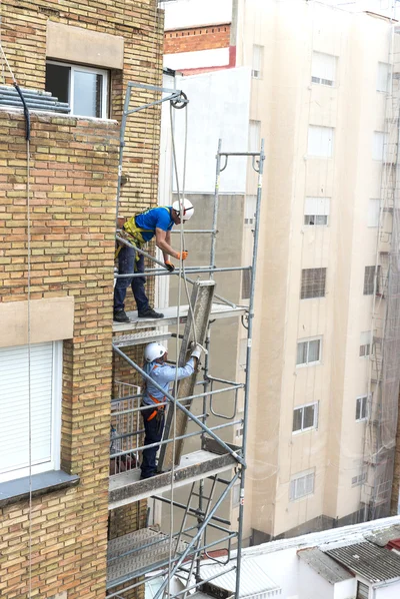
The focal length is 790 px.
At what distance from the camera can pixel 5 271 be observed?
27.7 ft

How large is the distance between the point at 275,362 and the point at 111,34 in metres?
13.1

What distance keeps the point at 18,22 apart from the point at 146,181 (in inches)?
130

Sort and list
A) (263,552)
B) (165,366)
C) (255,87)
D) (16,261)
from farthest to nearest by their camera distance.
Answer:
(255,87) > (263,552) > (165,366) > (16,261)

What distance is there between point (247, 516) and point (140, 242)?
50.2 ft

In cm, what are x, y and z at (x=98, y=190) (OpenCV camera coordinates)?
(-120, -129, 926)

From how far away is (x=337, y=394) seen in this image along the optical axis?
82.8 feet

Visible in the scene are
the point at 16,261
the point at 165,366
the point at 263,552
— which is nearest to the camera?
the point at 16,261

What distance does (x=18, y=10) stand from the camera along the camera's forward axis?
36.5 ft

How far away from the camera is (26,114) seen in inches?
326

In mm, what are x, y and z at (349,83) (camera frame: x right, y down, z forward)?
(4590, -6647, 24141)

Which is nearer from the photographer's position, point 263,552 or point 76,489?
point 76,489

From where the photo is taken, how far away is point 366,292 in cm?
2538

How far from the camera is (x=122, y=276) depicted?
9.95 m

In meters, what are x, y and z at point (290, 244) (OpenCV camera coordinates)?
(2.65, -1.62, 23.02)

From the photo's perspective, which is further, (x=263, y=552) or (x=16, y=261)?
(x=263, y=552)

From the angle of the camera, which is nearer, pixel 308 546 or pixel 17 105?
pixel 17 105

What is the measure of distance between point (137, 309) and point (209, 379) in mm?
1861

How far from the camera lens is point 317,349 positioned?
2488cm

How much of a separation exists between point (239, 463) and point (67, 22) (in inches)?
282

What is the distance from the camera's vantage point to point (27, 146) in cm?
840

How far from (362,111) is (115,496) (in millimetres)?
17493

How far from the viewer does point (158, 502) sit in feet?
58.7
